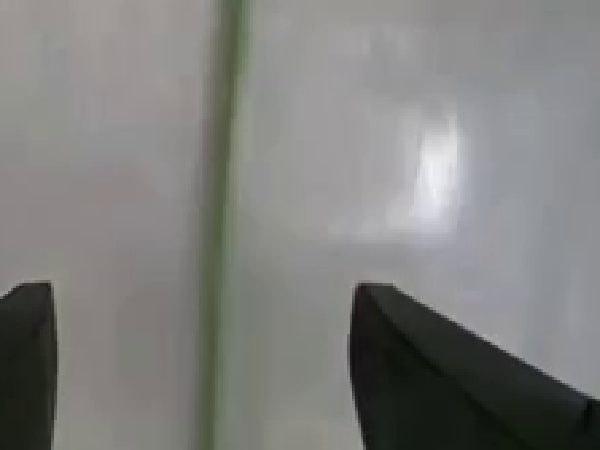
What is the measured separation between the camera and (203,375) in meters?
0.185

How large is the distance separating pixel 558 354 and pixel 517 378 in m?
0.119

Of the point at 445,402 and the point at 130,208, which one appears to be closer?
the point at 445,402

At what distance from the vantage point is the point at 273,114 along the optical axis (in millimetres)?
185

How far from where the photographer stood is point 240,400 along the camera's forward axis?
187 millimetres

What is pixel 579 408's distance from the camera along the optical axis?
8.0cm

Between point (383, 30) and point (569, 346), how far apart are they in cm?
7.7

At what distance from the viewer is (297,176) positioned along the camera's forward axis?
0.187 m

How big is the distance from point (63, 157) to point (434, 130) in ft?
0.256

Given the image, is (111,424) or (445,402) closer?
(445,402)

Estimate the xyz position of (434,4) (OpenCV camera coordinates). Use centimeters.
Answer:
(2.7, -4.7, 19.0)

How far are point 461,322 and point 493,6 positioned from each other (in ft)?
0.218

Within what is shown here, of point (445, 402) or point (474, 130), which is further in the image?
point (474, 130)

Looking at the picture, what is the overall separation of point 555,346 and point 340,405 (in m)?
0.047

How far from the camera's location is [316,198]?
0.615 ft

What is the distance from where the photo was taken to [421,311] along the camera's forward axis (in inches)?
3.98

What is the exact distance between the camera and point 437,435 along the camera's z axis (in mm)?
86

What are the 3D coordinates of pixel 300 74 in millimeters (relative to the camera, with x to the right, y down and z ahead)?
(-1, -32, 186)

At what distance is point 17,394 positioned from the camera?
0.256ft

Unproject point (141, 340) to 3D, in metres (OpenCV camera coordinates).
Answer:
(-0.034, 0.024, 0.182)
